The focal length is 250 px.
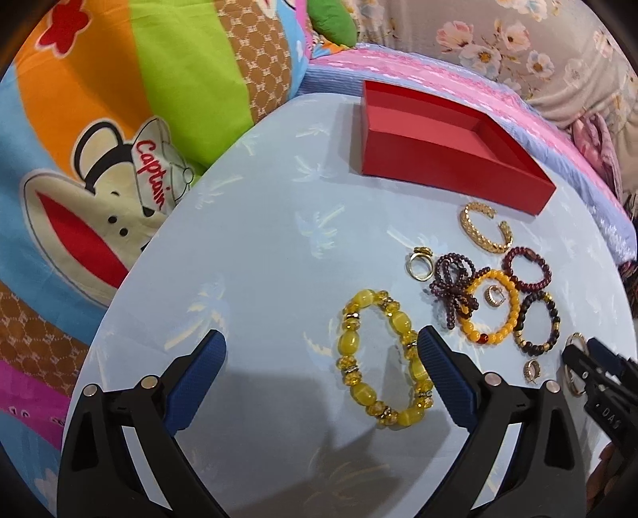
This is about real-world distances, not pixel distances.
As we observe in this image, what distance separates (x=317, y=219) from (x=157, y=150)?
0.199 m

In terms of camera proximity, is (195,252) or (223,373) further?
(195,252)

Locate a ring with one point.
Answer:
(419, 265)

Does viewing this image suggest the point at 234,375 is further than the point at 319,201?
No

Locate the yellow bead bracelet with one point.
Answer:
(351, 347)

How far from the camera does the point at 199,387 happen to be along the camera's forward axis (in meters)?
0.083

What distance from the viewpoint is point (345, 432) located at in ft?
0.342

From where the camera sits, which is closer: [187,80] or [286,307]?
[286,307]

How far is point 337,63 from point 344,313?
2.008 feet

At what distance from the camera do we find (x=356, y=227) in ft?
0.610

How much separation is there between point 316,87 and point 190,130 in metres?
0.360

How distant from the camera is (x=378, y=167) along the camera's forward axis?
0.713ft

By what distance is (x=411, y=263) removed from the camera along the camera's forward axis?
0.168m

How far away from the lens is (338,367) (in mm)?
126

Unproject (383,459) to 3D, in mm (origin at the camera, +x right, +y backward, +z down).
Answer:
(34, -94, 106)

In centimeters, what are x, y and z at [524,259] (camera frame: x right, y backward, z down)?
(19.8, -17.6, 0.1)

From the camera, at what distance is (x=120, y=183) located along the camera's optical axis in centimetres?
17.3

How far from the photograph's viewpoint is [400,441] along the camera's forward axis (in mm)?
100

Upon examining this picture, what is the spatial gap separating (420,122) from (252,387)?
1.372ft
